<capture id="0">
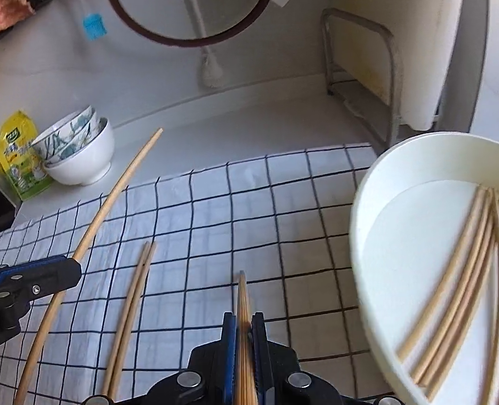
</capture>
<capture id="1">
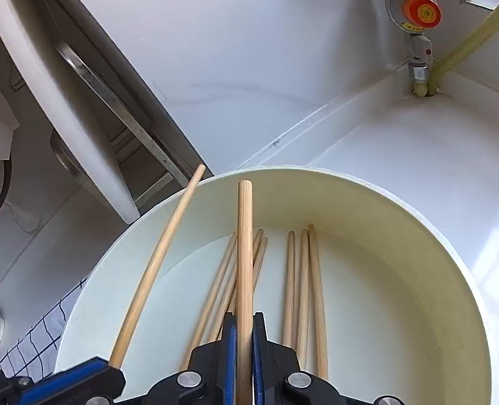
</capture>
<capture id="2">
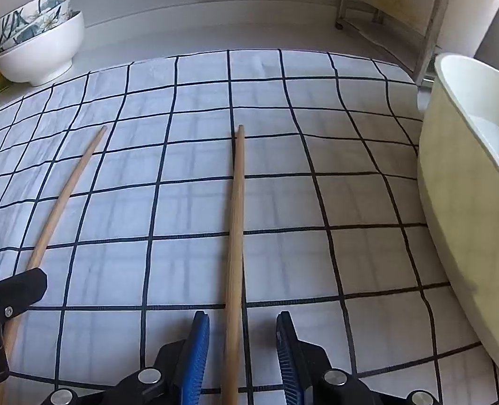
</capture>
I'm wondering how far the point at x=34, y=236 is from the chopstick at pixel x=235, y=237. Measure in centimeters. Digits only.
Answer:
12.9
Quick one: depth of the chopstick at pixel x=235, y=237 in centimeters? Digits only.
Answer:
14.5
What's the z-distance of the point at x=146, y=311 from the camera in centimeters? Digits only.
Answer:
12.2
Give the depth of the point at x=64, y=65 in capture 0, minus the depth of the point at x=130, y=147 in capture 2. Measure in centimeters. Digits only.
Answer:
19.5
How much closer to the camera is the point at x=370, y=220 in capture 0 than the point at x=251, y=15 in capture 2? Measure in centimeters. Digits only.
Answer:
14.5
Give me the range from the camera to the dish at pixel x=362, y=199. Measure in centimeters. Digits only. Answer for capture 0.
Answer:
19.7
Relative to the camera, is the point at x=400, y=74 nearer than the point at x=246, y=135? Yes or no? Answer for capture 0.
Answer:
yes
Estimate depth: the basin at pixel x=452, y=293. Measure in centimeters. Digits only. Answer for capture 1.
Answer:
11.5
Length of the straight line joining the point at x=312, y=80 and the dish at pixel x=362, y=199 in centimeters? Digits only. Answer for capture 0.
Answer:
35.7
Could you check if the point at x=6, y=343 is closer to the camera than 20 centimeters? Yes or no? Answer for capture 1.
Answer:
no
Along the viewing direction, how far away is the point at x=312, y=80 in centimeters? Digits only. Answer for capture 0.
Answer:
47.9
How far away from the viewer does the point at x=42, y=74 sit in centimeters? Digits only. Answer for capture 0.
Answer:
38.7
